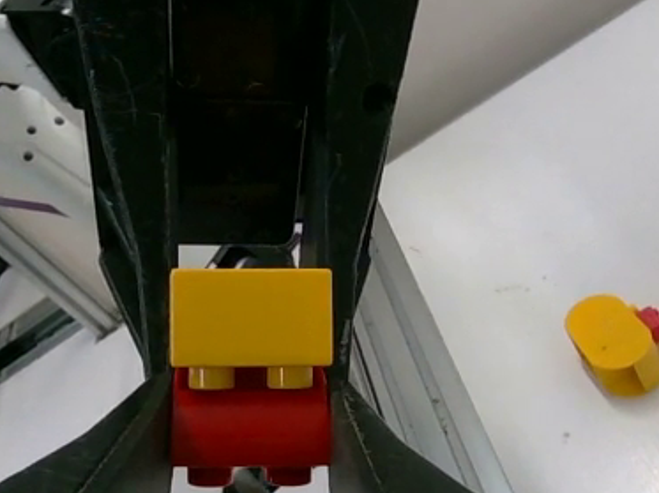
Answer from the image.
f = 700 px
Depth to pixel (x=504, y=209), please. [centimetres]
Somewhere near 61.9 cm.
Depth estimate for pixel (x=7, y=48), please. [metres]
Estimated at 0.344 m.
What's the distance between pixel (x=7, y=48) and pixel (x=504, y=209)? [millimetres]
That's roughly 421 mm.
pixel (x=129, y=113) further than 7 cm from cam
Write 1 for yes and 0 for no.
1
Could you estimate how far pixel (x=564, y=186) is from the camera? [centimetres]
59.8 cm.
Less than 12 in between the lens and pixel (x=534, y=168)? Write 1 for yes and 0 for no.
0
